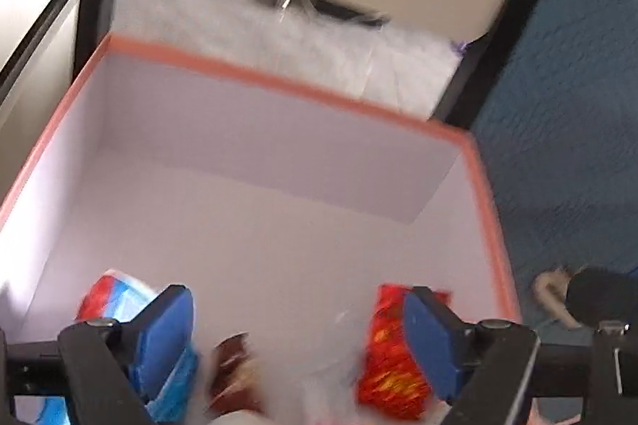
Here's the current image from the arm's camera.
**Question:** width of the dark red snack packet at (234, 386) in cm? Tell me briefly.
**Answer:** Looks like 3.0 centimeters.

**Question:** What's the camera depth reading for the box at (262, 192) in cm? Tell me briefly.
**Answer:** 49.5 centimeters from the camera.

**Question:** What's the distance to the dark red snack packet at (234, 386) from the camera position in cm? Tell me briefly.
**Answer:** Looks like 32.3 centimeters.

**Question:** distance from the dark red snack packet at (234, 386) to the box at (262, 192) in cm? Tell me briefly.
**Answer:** ~20.8 centimeters

